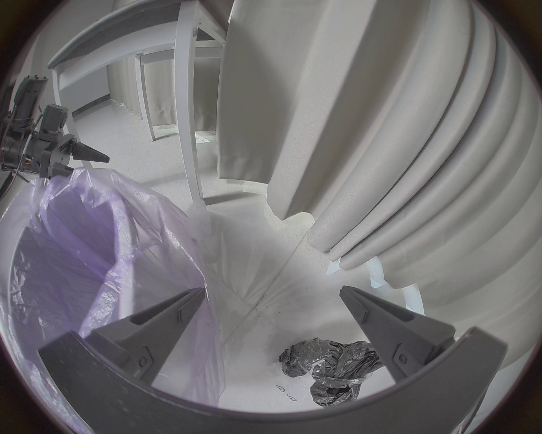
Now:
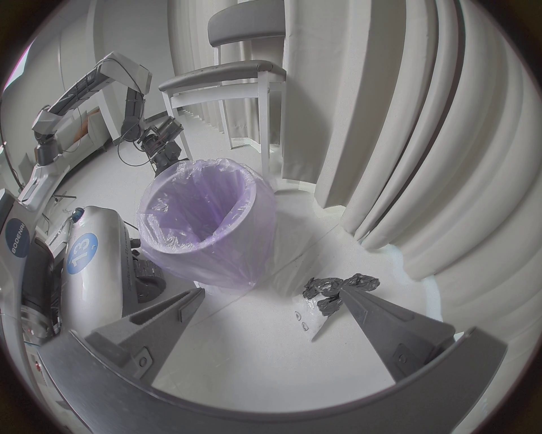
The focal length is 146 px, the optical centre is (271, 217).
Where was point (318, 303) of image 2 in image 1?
[312, 391]
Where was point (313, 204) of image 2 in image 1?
[265, 213]
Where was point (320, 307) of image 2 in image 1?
[317, 400]
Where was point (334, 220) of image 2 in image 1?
[298, 234]
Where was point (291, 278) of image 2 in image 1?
[255, 336]
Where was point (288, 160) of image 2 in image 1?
[227, 152]
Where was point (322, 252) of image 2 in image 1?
[290, 285]
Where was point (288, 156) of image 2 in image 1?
[226, 146]
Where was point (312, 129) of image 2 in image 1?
[263, 104]
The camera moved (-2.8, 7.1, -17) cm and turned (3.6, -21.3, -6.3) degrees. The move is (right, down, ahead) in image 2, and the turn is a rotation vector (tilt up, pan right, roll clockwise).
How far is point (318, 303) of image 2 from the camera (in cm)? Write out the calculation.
Match in image 1: (312, 391)
Lens distortion: too large to triangulate
Depth: about 23.8 cm
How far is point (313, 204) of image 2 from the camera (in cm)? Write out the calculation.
Match in image 1: (265, 213)
Lens distortion: small
Corrected for the turn = (265, 213) rotated by (-3.6, 21.3, 6.3) degrees = (321, 225)
Parallax in y = 225 - 204 = 21 px
Pixels from centre = 225 - 217 = 8 px
Depth = (focal length * move down - pixels from centre * move ahead) / parallax = (146 * 7.1 - 8 * (-17)) / 21 = (1036.6 - (-136)) / 21 = 1172.6 / 21 = 55.8 cm
